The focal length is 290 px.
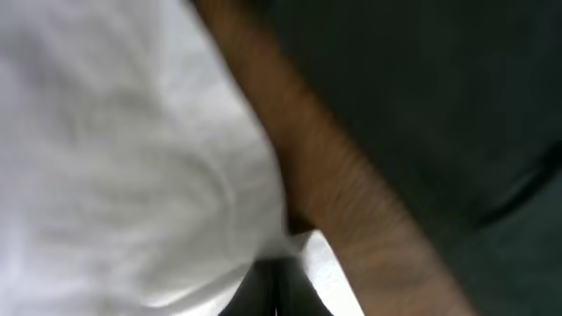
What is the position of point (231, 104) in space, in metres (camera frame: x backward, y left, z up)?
(-0.111, 0.018, 0.021)

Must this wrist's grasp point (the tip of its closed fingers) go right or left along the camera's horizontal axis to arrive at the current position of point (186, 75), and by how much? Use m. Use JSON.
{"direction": "left", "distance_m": 0.035}

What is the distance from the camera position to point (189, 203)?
0.415 feet

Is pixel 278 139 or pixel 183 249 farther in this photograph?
pixel 183 249

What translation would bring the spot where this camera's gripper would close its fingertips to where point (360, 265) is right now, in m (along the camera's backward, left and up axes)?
(-0.023, -0.034, -0.010)

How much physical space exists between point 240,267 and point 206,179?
0.142ft

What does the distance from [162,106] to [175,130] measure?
0.01 meters

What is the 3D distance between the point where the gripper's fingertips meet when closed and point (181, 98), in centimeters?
7.1

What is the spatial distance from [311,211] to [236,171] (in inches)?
1.36

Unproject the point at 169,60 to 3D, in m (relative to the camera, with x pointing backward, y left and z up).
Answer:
(-0.107, 0.041, 0.036)

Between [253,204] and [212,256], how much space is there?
3.3 cm

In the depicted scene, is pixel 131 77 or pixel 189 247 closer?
pixel 131 77

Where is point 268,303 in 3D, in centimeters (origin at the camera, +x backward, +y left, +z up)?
(-6.2, 0.2, -3.2)

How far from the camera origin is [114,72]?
0.11 meters

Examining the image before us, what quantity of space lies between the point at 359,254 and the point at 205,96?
0.09 m

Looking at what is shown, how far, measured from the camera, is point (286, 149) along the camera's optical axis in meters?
0.11

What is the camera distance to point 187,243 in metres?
0.13

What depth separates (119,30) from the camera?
0.345 feet

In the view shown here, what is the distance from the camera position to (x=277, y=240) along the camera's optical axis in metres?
0.12

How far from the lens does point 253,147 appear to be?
4.50 inches

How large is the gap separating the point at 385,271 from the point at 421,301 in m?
0.02

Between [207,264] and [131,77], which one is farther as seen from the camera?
[207,264]

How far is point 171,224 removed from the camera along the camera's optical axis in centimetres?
13.0

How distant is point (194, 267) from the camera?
0.13m
